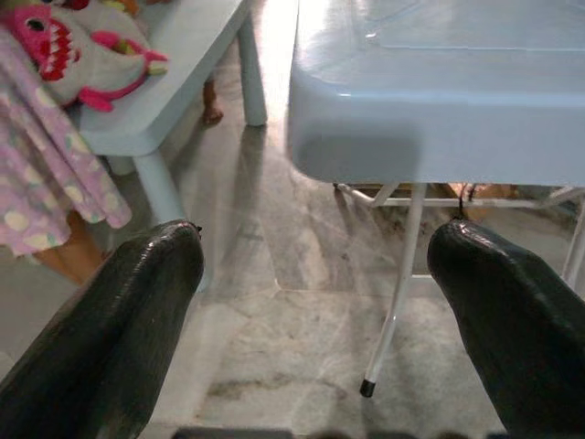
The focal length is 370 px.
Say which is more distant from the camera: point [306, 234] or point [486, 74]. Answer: Point [306, 234].
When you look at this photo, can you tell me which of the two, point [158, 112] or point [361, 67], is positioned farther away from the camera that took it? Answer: Point [158, 112].
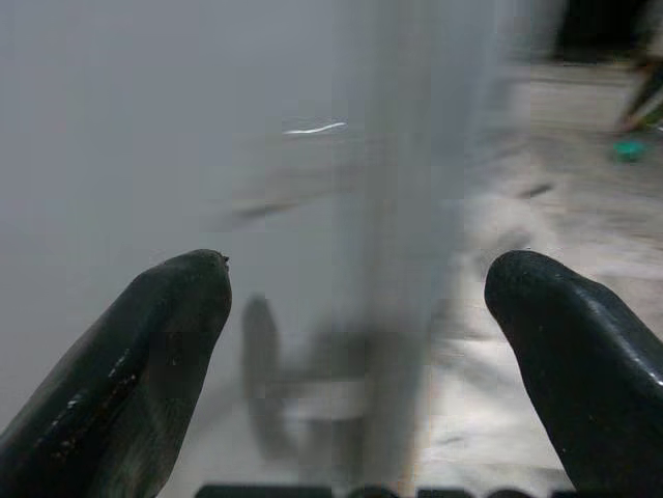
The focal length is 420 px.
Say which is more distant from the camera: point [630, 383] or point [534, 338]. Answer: Point [534, 338].
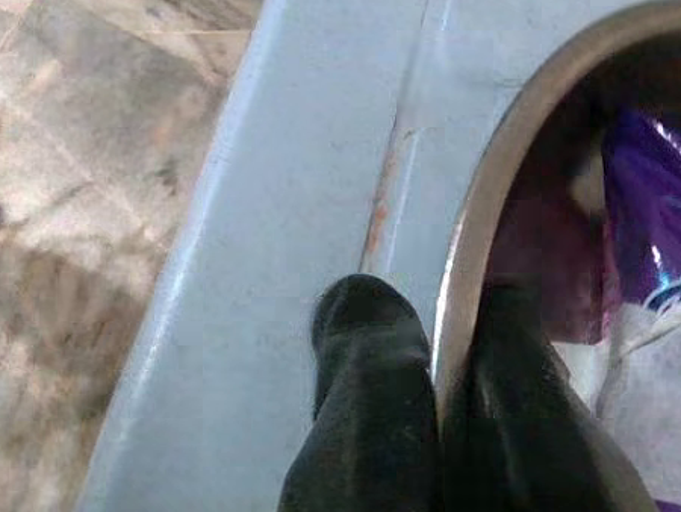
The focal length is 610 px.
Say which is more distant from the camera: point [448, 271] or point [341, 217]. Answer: Point [341, 217].
